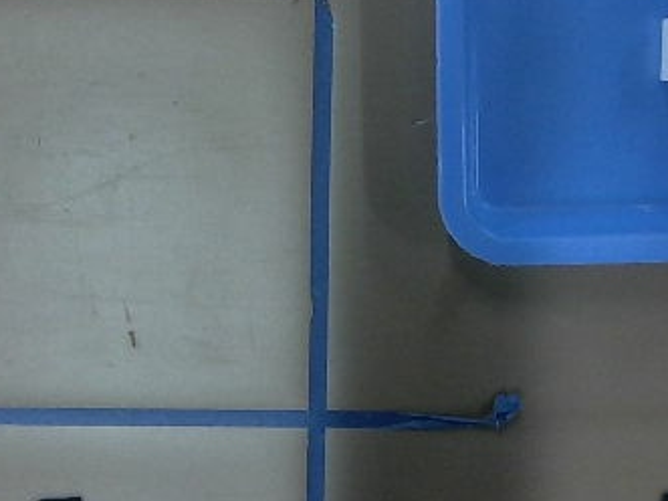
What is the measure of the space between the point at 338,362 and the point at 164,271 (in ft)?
0.352

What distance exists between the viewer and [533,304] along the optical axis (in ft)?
1.697

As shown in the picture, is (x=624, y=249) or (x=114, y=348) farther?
(x=114, y=348)

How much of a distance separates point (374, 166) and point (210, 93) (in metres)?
0.095

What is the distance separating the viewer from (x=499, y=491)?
54.0 cm

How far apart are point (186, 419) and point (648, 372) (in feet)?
0.839

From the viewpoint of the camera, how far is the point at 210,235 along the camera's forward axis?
0.505m

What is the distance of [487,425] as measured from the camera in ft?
1.743

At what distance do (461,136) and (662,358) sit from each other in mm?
175

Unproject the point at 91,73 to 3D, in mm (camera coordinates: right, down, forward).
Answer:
(-128, -93, 485)

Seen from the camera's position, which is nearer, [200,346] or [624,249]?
[624,249]

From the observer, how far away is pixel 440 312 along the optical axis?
51.7cm

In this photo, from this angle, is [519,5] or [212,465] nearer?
[519,5]

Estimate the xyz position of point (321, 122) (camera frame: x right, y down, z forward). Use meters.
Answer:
(-0.006, -0.068, 0.493)

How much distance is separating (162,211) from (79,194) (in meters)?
0.045

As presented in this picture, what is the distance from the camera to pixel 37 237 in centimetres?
50.3

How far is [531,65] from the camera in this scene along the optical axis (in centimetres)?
48.8

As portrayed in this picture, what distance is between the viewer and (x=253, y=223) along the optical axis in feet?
1.653

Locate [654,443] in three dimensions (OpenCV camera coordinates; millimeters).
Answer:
(177, 106, 536)

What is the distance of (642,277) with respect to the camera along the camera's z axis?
51.5 cm

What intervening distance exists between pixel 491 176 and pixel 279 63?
128 millimetres
